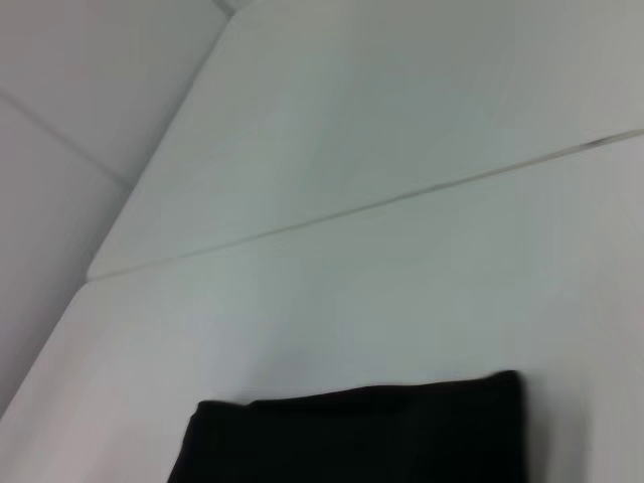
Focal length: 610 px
- Which of these is closer to the viewer: the surface at (481, 271) or the surface at (430, 105)?
- In this photo, of the surface at (481, 271) and the surface at (430, 105), the one closer to the camera is the surface at (481, 271).
- What's the depth to the surface at (388, 233)?
- The camera is separated from the surface at (388, 233) by 0.445 m.
- hey which is further back, the surface at (377, 19) or the surface at (450, 452)
- Looking at the surface at (377, 19) and the surface at (450, 452), the one further back is the surface at (377, 19).
- I want to know how far the surface at (279, 397) is from the camera.
- The picture puts the surface at (279, 397) at a depth of 0.418 m.
- Roughly how far is the surface at (430, 105) from the surface at (377, 19) in the actual scene?
- The vector from the surface at (430, 105) to the surface at (377, 19) has a length of 0.225 m.
